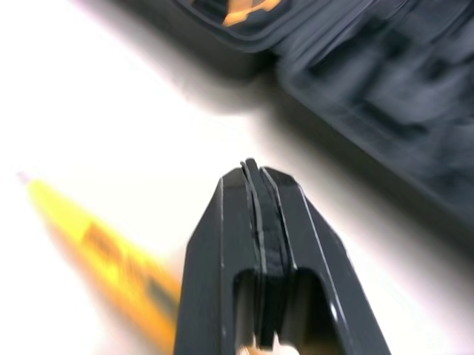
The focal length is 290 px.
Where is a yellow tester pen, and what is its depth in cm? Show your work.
Position in the image: (137, 285)
Edge pixels: (92, 275), (126, 241)
Span in the image = sqrt((126 - 92)^2 + (275 - 241)^2) = 48 px
True span: about 1.6 cm
Distance from the camera = focal length * true span / span in the image = 290 * 1.6 / 48 = 9.7 cm
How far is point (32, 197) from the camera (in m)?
0.106
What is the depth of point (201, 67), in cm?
14.7
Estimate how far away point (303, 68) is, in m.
0.131
